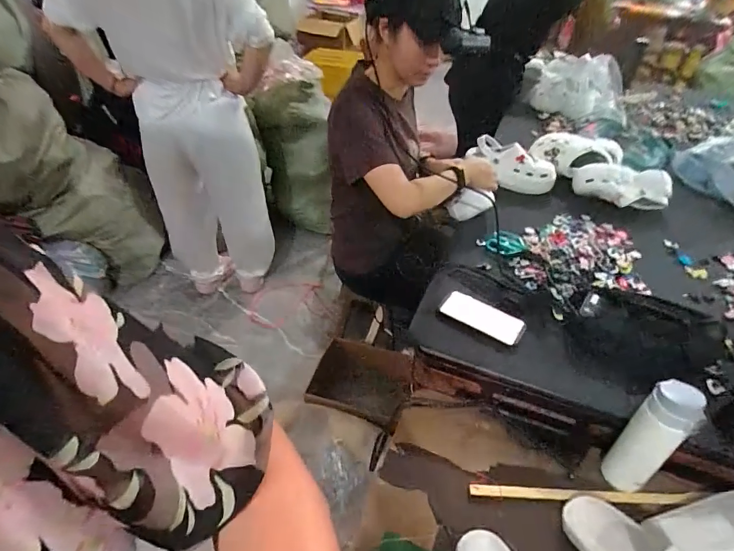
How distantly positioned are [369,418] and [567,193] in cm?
87.2

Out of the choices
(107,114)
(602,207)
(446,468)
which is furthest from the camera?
(107,114)

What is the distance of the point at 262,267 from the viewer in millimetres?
1906

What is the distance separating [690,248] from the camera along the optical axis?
119.2 cm

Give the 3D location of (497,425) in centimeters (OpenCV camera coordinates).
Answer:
(25.0, 28.8, 77.7)

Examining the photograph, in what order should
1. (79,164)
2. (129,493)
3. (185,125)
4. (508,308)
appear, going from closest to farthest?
(129,493), (508,308), (185,125), (79,164)

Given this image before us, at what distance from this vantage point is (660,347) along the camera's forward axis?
0.72 metres

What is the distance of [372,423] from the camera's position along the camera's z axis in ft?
3.72

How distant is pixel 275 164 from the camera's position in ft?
6.55

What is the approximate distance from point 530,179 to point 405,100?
41.0 cm

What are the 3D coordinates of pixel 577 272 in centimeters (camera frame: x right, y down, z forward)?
(46.0, -0.6, 88.7)

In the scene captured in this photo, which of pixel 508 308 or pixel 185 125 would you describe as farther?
pixel 185 125

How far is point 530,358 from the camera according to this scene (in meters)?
0.75

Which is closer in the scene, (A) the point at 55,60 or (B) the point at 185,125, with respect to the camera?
(B) the point at 185,125

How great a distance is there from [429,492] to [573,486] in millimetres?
245

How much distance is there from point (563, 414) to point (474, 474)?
19.7 cm

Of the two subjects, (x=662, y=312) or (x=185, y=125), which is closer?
(x=662, y=312)

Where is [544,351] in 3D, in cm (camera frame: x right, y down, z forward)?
(33.3, 14.2, 76.0)

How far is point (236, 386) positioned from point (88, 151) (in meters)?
2.03

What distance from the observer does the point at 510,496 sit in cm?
66.9

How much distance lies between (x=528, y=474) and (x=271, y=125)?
171.5 cm

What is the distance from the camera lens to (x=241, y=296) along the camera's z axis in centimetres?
194.2

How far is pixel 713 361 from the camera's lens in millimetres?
711
